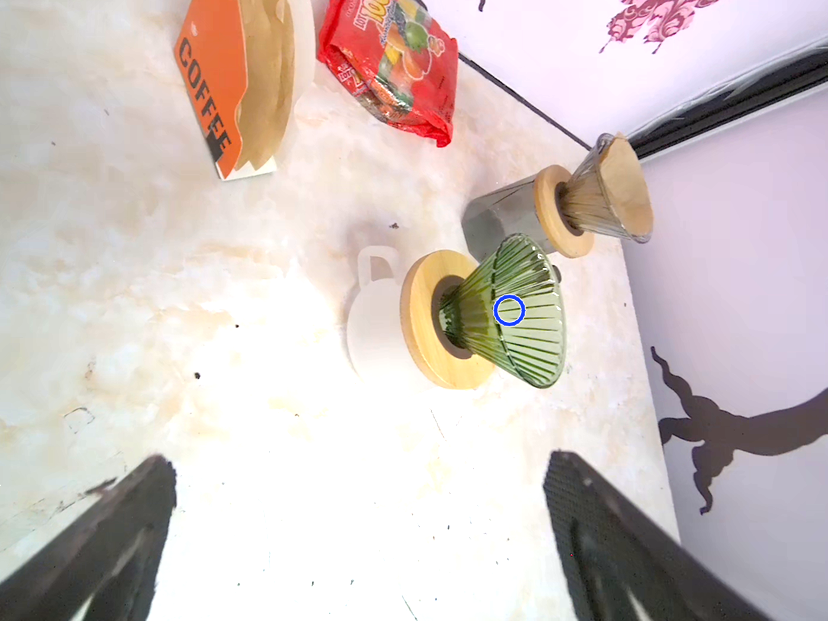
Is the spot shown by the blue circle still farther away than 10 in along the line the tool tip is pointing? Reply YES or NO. NO
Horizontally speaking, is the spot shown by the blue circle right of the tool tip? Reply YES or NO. YES
